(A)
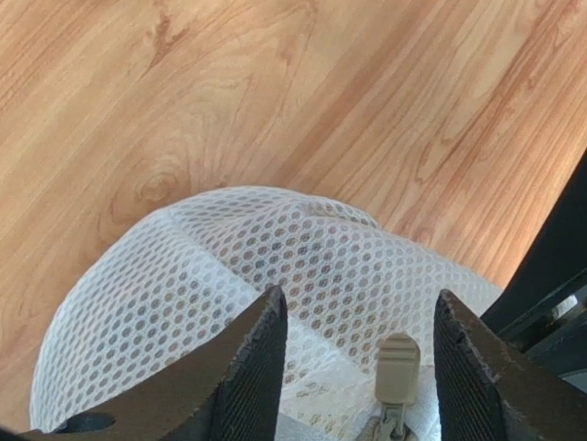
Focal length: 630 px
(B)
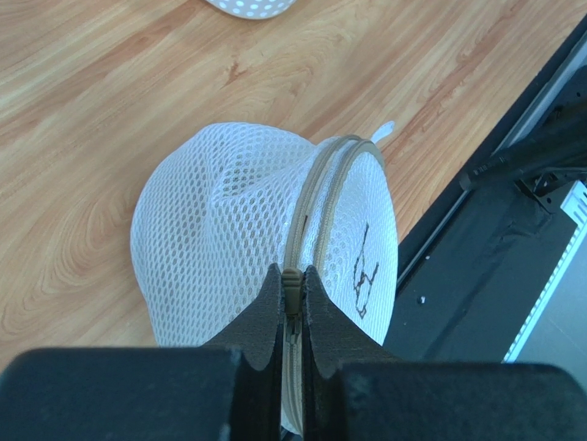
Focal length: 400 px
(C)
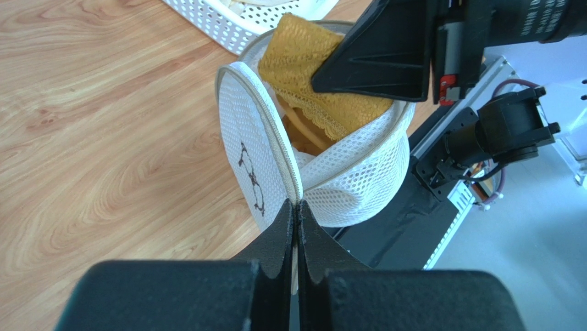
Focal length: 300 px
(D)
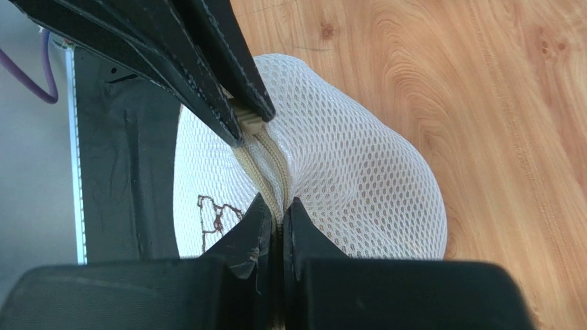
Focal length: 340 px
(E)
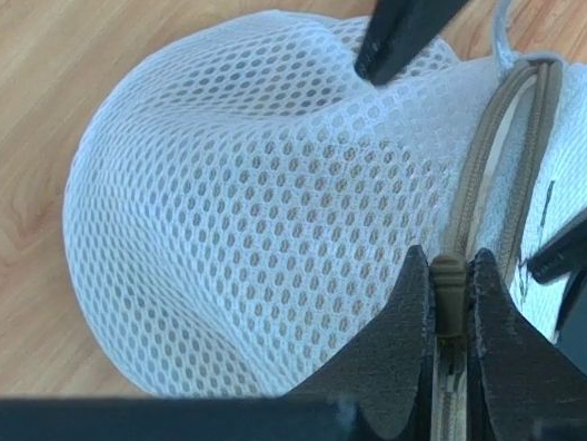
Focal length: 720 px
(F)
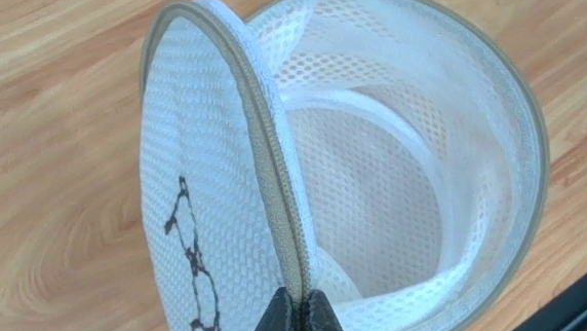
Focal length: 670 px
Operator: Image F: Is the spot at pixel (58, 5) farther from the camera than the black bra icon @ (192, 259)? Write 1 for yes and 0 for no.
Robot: 1
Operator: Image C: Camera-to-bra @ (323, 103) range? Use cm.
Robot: The camera is 22.8cm from the bra @ (323, 103).
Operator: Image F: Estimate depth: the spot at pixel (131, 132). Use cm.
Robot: I'd estimate 37.1cm.
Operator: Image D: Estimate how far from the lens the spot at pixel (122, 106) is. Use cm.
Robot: Its depth is about 33.0cm.
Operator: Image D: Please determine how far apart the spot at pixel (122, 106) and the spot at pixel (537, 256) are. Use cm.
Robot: Close to 37.1cm.
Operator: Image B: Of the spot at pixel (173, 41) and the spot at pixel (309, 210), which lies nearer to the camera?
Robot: The spot at pixel (309, 210) sits closer.
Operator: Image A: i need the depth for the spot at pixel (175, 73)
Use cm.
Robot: Maybe 27.7cm.
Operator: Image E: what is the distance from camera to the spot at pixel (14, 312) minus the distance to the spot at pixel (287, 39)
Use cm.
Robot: The spot at pixel (14, 312) is 5.6cm farther back.
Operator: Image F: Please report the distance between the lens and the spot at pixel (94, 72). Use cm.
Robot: The camera is 37.4cm from the spot at pixel (94, 72).
